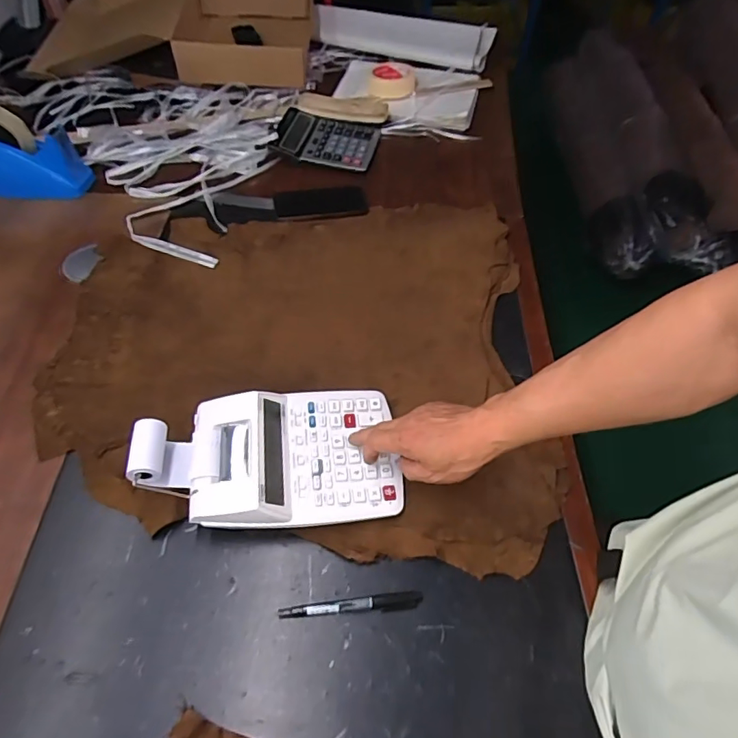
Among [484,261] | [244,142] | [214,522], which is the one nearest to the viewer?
[214,522]

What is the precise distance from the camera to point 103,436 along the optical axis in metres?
0.62

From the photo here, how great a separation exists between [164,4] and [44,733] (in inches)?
60.57

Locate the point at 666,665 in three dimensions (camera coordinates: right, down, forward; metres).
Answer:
(0.163, 0.163, 0.282)

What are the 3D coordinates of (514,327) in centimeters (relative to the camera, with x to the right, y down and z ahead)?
(21.1, -6.0, 74.6)

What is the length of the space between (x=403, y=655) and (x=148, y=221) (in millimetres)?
783

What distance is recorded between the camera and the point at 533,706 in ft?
1.54

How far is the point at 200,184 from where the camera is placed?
95.0 centimetres

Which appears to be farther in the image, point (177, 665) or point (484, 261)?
point (484, 261)

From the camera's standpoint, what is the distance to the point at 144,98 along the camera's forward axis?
1111 millimetres

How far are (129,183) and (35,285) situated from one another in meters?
0.28

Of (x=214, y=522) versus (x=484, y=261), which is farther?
(x=484, y=261)

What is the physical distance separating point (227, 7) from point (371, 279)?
1.01 m

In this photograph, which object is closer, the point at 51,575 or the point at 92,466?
the point at 51,575

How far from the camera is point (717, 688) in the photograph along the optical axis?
0.809 feet

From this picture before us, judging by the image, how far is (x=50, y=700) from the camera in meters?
0.46

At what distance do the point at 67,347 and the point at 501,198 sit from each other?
0.76 metres

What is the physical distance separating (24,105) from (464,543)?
1.30 metres

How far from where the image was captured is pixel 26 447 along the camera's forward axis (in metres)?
0.62

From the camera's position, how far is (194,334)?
0.72 meters

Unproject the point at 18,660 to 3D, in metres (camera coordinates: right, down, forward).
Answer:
(-0.328, 0.273, 0.483)

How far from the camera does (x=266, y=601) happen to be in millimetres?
512

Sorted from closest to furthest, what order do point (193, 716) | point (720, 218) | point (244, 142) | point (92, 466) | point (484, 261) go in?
point (193, 716) → point (92, 466) → point (484, 261) → point (244, 142) → point (720, 218)
